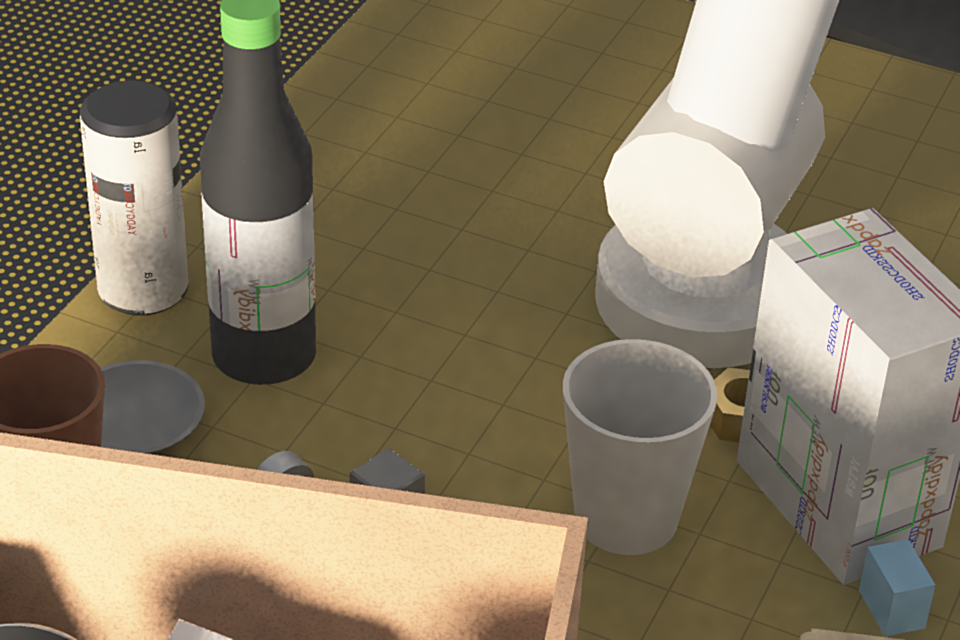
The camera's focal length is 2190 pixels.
Q1. Taking 80 inches as the threshold, is the can at [135, 196] beyond it from the camera? Format: JSON
A1. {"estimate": false}

Q2. Taking 20 inches as the threshold, is the bottle at [258, 209] beyond it from the camera? Format: JSON
A2. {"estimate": true}

Q3. Taking 100 inches as the threshold, is the spot at [603, 137] beyond it from the camera? Format: JSON
A3. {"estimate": false}

Q4. Taking 100 inches as the threshold, is the bowl at [148, 406] beyond it from the camera? Format: JSON
A4. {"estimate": false}

Q5. Taking 20 inches as the threshold, is the cup at [631, 470] beyond it from the camera? Format: JSON
A5. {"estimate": true}

Q6. Taking 30 inches as the threshold, is the spot at [651, 371] beyond it from the camera? Format: JSON
A6. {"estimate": true}

Q7. Given the spot at [834, 91] and the spot at [738, 205], return the one farther from the camera. Format: JSON
A7. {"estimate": "spot at [834, 91]"}

Q8. If I'm looking through this camera, how far away is the spot at [181, 234]? [inches] Format: JSON
A8. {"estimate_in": 49.7}

